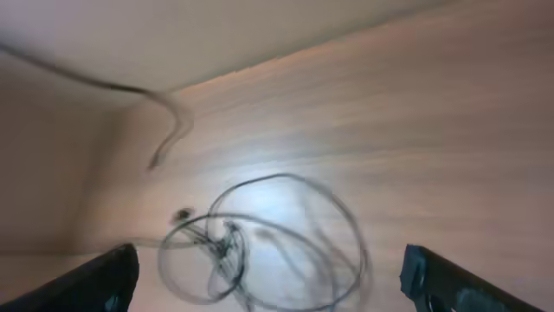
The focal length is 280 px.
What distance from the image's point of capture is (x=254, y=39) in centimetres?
57.0

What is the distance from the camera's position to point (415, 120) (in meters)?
0.402

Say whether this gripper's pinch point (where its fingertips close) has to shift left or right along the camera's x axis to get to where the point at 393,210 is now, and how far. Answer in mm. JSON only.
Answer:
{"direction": "right", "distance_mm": 162}

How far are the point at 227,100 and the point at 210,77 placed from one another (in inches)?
4.26

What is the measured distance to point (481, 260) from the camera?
31.5cm

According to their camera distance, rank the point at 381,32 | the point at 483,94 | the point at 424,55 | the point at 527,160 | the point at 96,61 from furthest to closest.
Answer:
the point at 96,61
the point at 381,32
the point at 424,55
the point at 483,94
the point at 527,160

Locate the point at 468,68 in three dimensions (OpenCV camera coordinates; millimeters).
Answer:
(271, -121, 386)

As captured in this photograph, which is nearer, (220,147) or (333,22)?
(333,22)

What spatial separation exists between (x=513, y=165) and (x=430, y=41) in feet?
0.713

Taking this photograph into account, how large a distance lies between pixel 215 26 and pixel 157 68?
227 mm

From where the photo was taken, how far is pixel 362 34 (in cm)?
49.9

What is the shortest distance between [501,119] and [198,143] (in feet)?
1.794

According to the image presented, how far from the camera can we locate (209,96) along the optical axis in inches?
26.67

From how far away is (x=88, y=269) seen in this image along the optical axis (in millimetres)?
71

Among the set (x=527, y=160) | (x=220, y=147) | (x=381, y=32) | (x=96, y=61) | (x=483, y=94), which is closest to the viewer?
(x=527, y=160)

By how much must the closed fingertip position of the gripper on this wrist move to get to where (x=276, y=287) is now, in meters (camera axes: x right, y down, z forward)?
(0.004, 0.170, 0.340)

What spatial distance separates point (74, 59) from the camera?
2.244ft

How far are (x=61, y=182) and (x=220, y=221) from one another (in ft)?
1.968

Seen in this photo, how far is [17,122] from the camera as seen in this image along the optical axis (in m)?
0.756

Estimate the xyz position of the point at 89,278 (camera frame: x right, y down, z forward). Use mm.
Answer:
(-47, 31, 70)

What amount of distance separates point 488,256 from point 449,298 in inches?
12.49

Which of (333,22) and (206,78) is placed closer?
(333,22)

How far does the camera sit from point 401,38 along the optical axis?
45.6 cm

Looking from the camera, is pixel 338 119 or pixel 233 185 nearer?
pixel 338 119

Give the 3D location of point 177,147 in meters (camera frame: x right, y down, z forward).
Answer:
(-0.237, -0.019, 0.684)

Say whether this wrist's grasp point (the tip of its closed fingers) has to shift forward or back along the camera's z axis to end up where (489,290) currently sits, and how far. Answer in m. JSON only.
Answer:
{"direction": "back", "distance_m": 0.031}

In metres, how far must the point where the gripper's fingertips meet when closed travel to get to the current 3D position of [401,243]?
0.325
